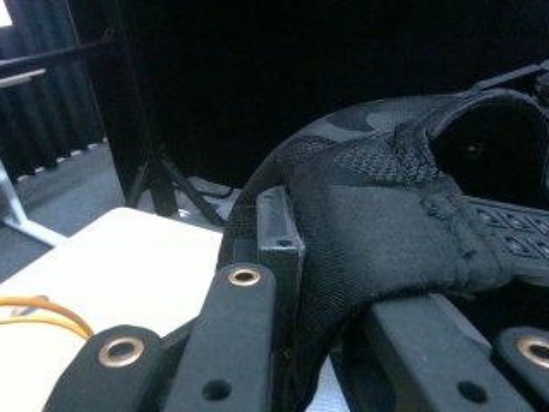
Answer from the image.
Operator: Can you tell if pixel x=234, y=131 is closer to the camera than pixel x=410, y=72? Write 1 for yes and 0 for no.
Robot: 0
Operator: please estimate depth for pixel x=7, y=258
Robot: 154 cm
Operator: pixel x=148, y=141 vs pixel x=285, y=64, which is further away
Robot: Pixel x=148, y=141
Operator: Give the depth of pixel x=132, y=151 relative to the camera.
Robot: 159 cm
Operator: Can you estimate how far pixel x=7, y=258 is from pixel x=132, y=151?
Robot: 71 cm
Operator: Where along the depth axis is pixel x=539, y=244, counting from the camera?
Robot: 9 cm
